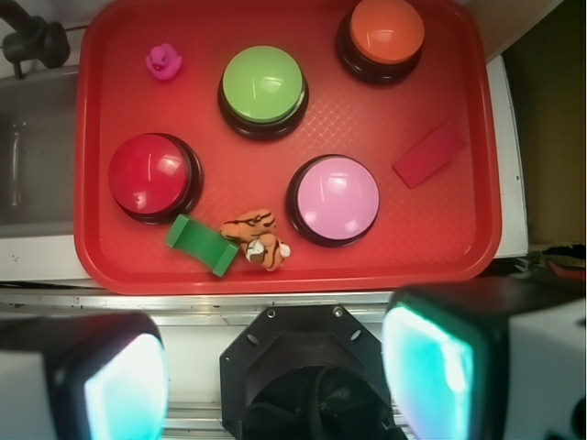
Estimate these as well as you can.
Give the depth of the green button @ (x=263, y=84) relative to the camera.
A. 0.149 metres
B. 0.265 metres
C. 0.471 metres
B.
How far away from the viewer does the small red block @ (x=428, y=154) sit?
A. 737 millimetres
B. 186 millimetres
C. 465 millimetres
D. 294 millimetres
D.
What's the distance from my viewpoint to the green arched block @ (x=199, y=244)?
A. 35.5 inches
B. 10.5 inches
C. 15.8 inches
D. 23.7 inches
B.
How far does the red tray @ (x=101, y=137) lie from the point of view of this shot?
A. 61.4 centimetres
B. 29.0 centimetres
B.
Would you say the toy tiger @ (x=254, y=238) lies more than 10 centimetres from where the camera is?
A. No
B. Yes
B.
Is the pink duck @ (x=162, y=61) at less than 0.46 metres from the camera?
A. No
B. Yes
B.
